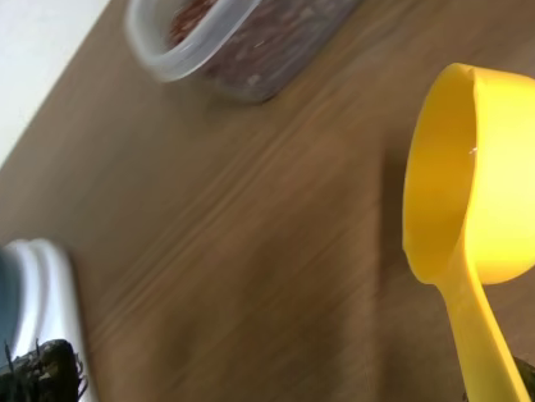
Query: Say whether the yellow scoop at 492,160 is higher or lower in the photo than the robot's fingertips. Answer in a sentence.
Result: In the photo, the yellow scoop at 492,160 appears higher than the robot's fingertips.
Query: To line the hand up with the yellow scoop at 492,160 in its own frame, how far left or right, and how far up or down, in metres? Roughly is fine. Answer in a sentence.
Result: In the gripper frame, pointing the fingers straight at the yellow scoop at 492,160 calls for a shift of 0.06 metres right and 0.04 metres up.
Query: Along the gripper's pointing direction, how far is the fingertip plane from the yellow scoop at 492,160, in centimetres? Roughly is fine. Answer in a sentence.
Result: Along the tool axis, the yellow scoop at 492,160 sits beyond the tool tip by 4 centimetres.
